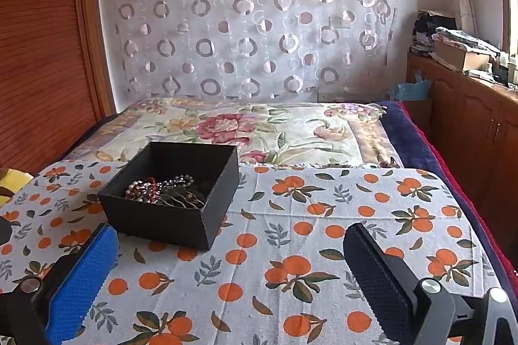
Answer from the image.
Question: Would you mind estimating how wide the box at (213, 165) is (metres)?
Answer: roughly 0.143 metres

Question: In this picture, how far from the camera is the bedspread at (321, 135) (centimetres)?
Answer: roughly 108.6 centimetres

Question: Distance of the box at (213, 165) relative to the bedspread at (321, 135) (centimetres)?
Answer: roughly 82.6 centimetres

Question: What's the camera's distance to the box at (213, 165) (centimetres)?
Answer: roughly 36.2 centimetres

